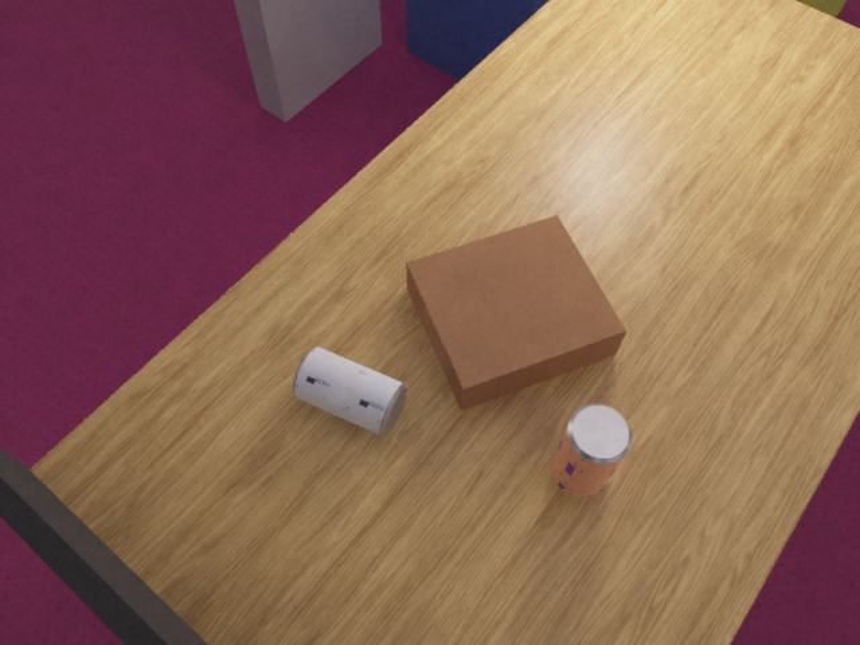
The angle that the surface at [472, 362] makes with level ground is 0°.
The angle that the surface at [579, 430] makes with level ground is 2°.
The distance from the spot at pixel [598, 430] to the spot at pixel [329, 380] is 305 millimeters.
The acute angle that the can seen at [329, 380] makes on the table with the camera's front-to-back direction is 66°.
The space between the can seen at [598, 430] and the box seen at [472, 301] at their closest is 86 millimeters.
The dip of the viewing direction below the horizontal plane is 60°.
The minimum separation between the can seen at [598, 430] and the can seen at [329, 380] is 187 millimeters.
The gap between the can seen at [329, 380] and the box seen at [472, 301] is 56 millimeters.
